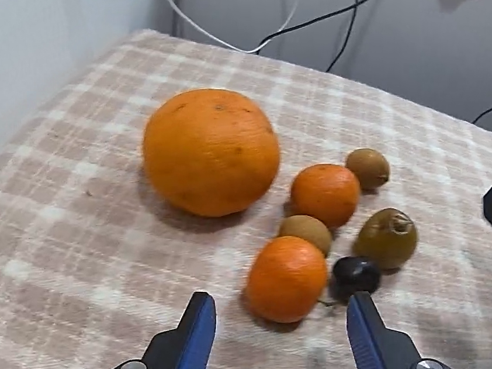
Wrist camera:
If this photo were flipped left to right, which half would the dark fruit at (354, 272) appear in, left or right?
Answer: left
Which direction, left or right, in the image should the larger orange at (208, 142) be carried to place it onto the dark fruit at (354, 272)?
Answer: right
